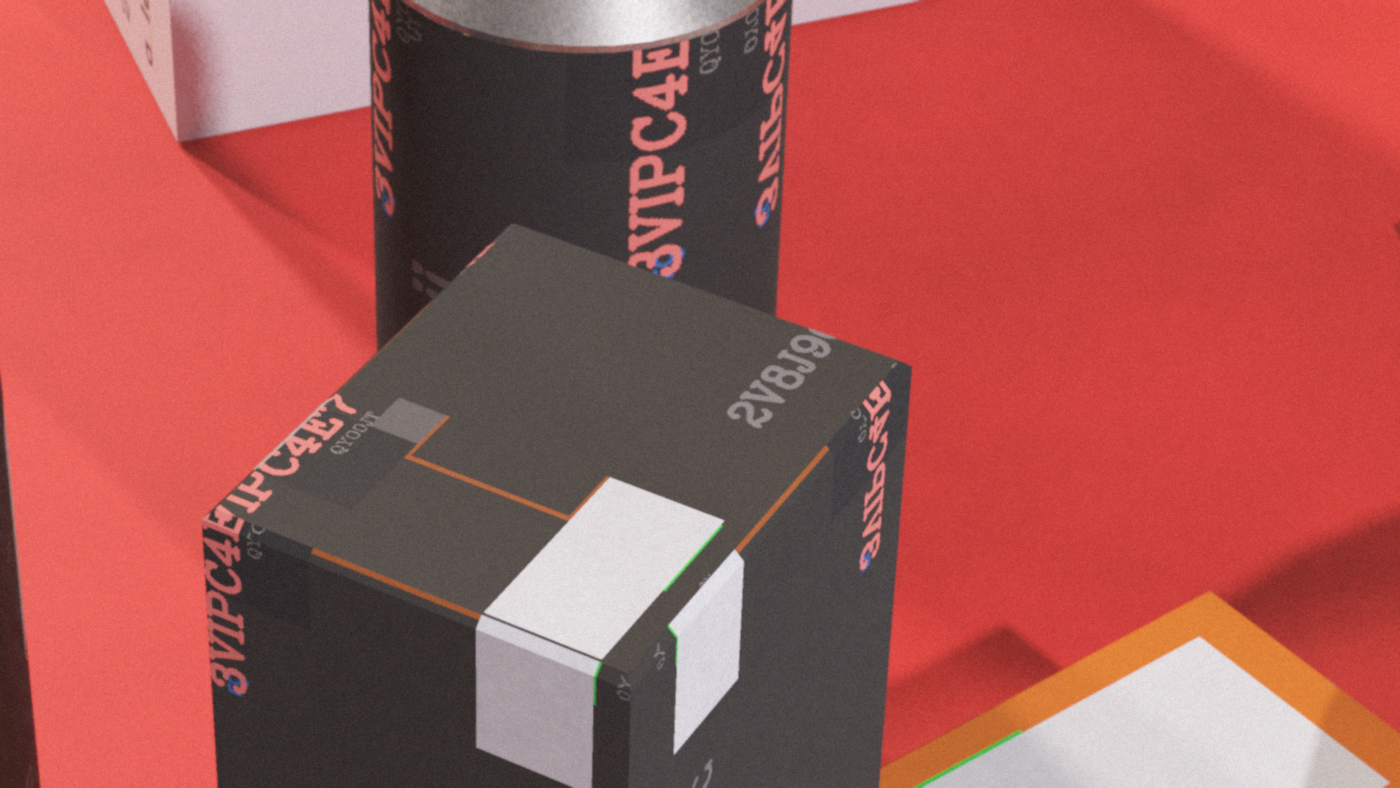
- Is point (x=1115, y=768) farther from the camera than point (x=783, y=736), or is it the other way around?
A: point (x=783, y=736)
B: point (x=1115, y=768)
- B
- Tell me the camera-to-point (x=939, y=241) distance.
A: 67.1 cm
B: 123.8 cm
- A
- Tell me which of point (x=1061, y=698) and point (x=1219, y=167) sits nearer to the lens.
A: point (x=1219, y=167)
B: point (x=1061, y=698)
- B
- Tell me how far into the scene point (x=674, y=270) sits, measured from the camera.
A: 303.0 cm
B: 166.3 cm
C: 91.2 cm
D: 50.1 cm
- D
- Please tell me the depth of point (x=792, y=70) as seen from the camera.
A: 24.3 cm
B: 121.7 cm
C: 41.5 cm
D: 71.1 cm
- D
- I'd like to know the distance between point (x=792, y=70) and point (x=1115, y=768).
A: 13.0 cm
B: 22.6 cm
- B
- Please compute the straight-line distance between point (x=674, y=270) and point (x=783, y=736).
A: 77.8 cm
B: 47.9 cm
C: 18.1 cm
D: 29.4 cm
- C
